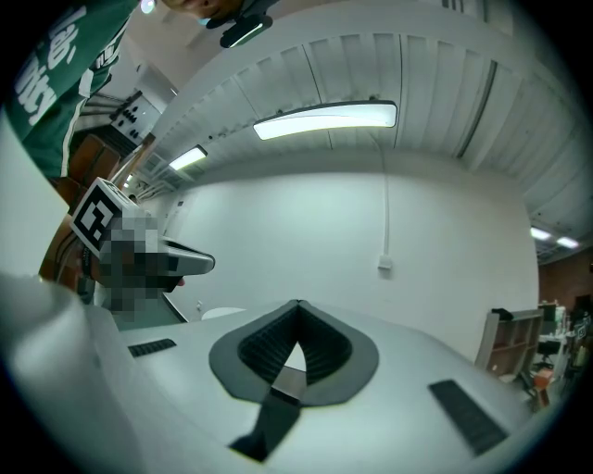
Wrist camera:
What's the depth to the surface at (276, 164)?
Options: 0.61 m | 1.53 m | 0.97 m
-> 1.53 m
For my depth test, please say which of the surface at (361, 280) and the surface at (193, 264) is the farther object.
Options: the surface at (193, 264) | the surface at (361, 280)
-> the surface at (361, 280)
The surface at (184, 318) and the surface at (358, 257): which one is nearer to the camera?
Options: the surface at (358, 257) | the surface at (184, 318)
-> the surface at (358, 257)
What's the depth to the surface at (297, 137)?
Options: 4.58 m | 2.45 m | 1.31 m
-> 1.31 m
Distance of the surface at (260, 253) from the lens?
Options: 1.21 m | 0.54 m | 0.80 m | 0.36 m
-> 1.21 m
